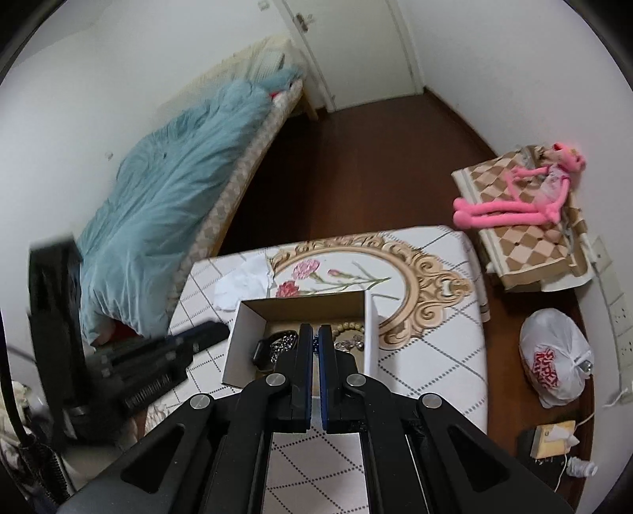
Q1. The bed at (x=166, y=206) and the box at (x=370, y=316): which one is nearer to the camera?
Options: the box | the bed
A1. the box

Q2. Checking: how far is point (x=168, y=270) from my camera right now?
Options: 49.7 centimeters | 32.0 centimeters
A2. 49.7 centimeters

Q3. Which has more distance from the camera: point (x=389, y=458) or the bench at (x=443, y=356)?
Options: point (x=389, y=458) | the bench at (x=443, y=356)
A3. the bench at (x=443, y=356)

